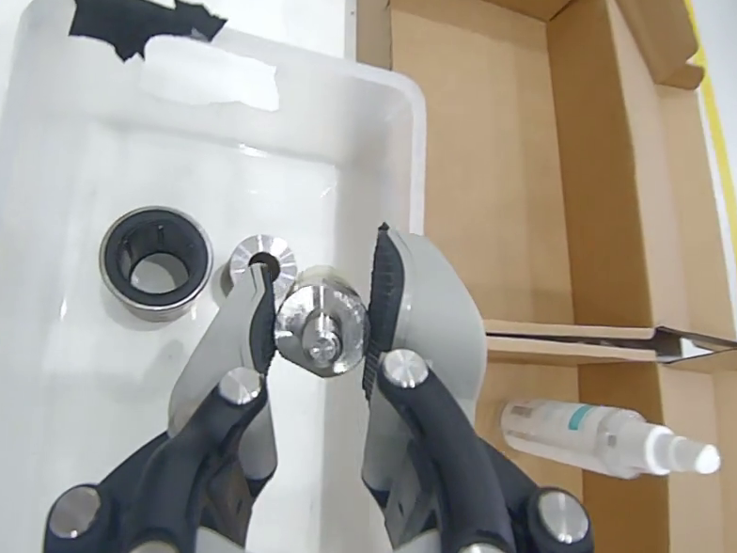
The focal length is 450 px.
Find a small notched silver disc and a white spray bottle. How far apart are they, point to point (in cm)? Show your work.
Small notched silver disc: pixel (260, 248), depth: about 25.3 cm
White spray bottle: pixel (603, 438), depth: about 25.5 cm
Offset across the image: about 22.7 cm
Depth offset = 25.5 - 25.3 = 0.2 cm
Distance = sqrt(offset across the image^2 + depth offset^2) = sqrt(22.7^2 + 0.2^2) = 22.7 cm
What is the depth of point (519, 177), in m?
0.39
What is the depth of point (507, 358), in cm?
32.2
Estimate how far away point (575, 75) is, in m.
0.41
